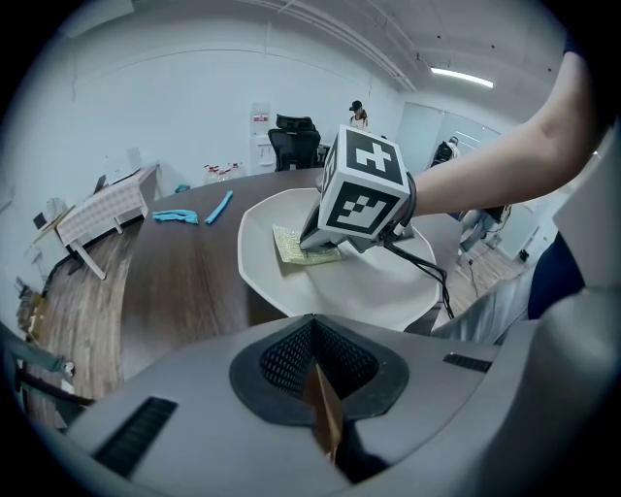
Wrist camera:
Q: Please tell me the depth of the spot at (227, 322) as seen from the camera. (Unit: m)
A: Somewhere near 0.179 metres.
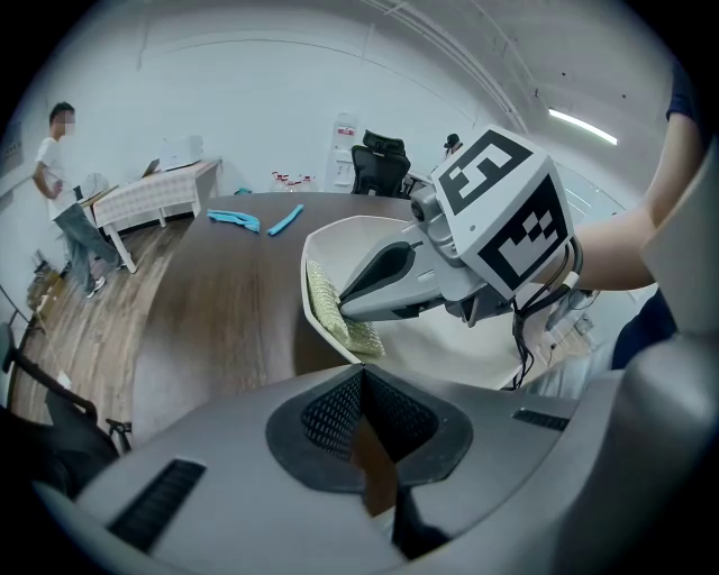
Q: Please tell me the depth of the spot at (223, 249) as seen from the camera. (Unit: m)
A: Somewhere near 0.288 metres.
